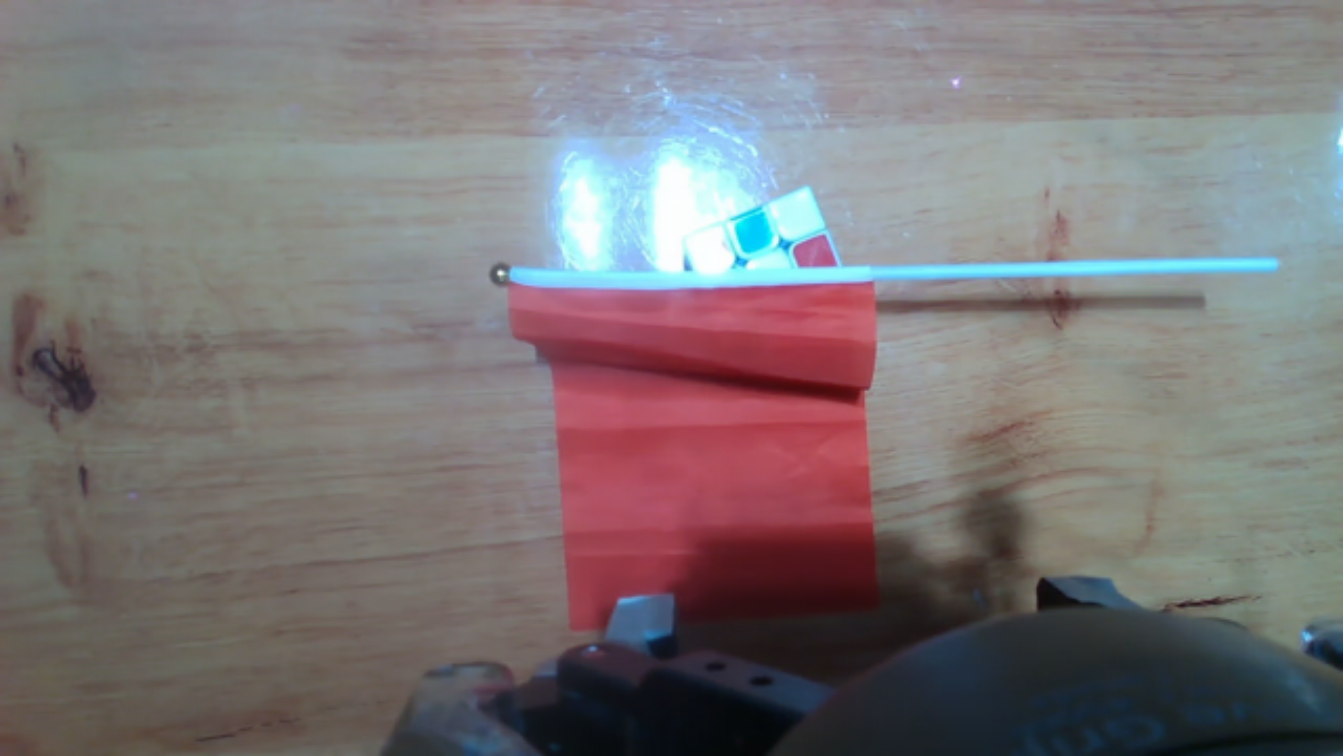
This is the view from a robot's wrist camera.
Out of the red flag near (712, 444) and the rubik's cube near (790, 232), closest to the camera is the rubik's cube.
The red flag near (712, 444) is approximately 13.8 cm in width.
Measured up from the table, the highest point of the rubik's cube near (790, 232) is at 5.5 cm.
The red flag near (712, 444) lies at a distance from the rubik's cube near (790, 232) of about 10.6 cm.
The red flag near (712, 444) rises 6.6 cm from the table.
